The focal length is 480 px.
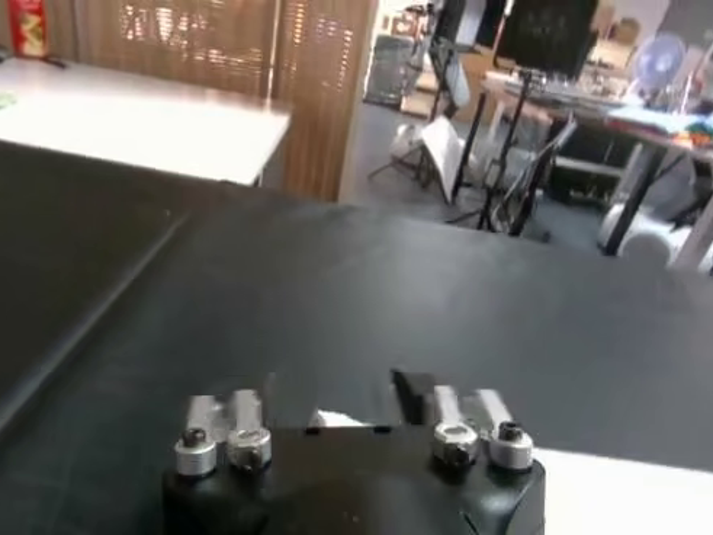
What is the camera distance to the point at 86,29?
1.10 m

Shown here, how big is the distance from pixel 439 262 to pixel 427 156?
327.8 centimetres

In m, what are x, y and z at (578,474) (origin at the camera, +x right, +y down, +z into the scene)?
(0.116, 0.109, 0.259)

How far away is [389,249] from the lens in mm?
461

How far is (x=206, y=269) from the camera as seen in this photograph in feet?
1.20

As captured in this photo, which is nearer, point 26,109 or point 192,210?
point 192,210

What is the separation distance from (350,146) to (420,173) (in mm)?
2703

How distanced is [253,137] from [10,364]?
0.57 metres

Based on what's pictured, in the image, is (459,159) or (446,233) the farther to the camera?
(459,159)

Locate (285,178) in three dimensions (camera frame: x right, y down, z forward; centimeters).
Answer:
(-16.9, -20.9, 111.0)

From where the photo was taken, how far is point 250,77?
116.5 centimetres

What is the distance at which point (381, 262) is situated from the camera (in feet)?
1.43

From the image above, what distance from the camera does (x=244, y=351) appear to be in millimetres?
293

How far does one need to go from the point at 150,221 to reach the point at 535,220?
3121 mm

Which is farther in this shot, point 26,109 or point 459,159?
point 459,159

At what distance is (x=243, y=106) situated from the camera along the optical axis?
3.048 ft

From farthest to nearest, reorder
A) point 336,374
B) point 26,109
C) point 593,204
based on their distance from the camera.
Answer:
point 593,204 → point 26,109 → point 336,374

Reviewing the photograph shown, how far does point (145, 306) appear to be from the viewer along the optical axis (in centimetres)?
31.1

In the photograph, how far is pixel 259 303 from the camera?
341 millimetres

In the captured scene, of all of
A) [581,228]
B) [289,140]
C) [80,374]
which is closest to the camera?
[80,374]

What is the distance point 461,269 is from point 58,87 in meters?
0.76

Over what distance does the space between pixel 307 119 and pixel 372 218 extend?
1.970 ft

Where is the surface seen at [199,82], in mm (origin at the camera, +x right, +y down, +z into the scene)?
(-396, -466, 1172)
